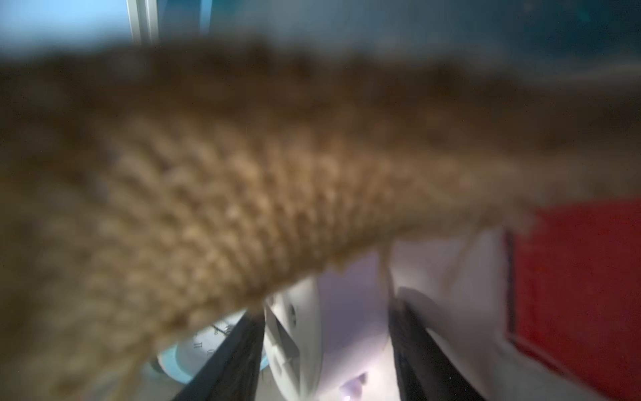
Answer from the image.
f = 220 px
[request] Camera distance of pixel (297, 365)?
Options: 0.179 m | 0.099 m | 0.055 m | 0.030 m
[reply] 0.099 m
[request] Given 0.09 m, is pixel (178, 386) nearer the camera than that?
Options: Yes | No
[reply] No
